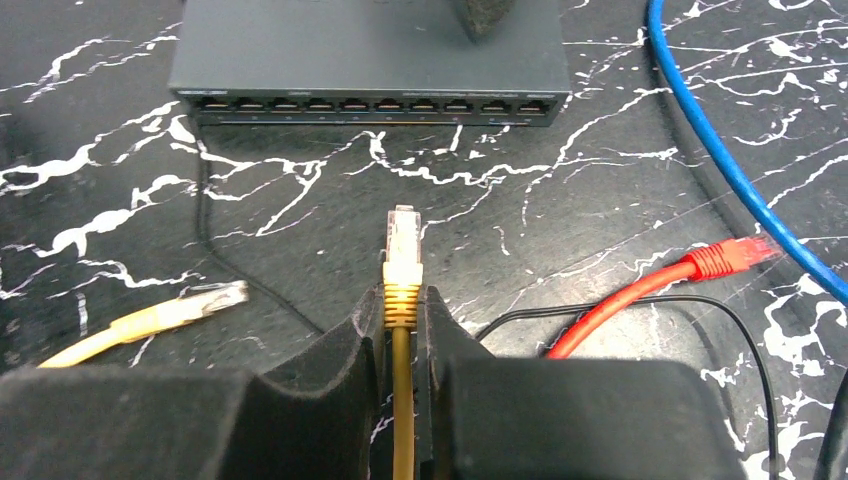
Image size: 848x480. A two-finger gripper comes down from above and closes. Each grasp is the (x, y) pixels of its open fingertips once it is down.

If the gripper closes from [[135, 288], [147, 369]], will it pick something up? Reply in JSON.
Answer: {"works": true}

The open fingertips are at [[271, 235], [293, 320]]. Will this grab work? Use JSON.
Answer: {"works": false, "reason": "misses"}

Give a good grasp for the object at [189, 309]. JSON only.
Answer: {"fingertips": [[151, 283], [166, 364]]}

